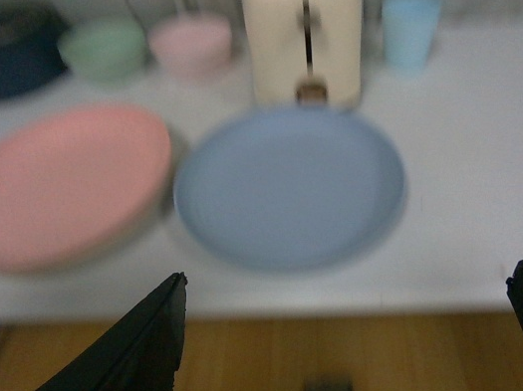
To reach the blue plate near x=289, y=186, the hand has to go left.
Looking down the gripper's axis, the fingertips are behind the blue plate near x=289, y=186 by 310 millimetres.
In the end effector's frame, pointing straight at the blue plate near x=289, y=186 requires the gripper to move down.
